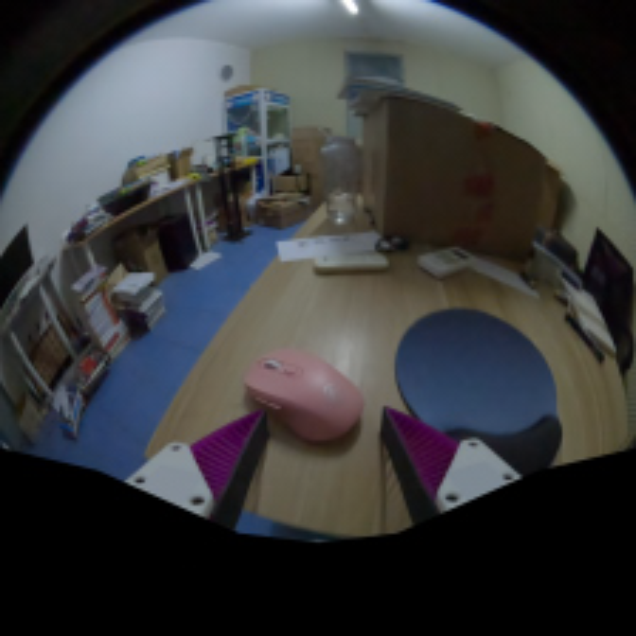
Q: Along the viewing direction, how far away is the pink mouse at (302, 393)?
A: Roughly 18.3 cm from the viewpoint.
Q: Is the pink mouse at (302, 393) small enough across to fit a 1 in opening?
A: No.
